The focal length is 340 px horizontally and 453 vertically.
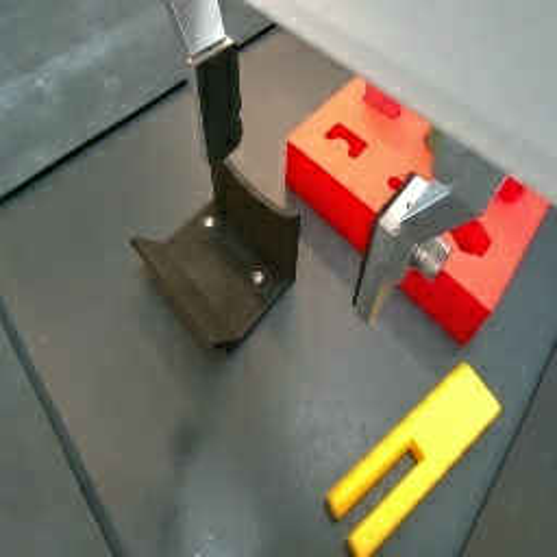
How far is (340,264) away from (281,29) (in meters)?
0.363

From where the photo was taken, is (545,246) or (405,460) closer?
(405,460)

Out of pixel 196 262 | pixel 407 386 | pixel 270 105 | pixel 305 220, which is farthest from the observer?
pixel 270 105

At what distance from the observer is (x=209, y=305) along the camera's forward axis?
320mm

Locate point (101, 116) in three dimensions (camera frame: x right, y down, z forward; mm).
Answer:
(-218, -155, 429)

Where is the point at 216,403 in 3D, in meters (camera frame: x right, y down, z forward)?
(-0.048, 0.081, 0.290)

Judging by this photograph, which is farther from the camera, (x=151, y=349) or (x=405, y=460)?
(x=151, y=349)

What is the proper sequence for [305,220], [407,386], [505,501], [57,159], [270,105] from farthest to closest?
[270,105] > [57,159] > [305,220] > [407,386] > [505,501]

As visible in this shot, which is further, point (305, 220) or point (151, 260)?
point (305, 220)

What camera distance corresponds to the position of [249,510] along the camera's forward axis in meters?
0.255

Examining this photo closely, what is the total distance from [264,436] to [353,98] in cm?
29.6

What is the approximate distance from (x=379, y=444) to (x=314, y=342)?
0.282 feet

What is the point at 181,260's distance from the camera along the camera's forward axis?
34.6 cm

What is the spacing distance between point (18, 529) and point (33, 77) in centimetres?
36.7

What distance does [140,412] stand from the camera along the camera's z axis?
28.7 cm

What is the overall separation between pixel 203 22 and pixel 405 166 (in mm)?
260

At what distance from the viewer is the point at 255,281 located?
0.331m

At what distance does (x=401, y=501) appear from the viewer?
24.5 centimetres

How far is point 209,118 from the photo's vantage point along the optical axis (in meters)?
0.161

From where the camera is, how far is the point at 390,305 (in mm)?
332

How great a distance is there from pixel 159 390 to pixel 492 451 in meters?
0.280

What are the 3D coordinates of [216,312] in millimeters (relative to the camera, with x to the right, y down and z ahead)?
(-52, 24, 319)

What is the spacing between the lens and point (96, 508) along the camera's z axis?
0.256 m
